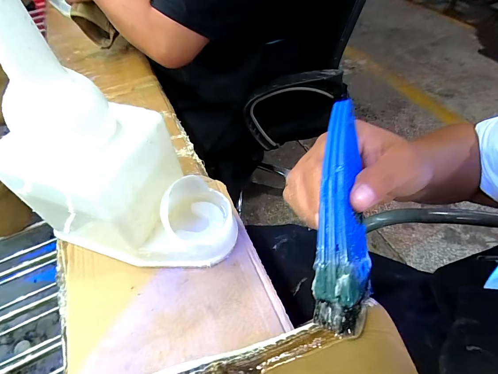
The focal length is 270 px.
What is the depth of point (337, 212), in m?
0.161
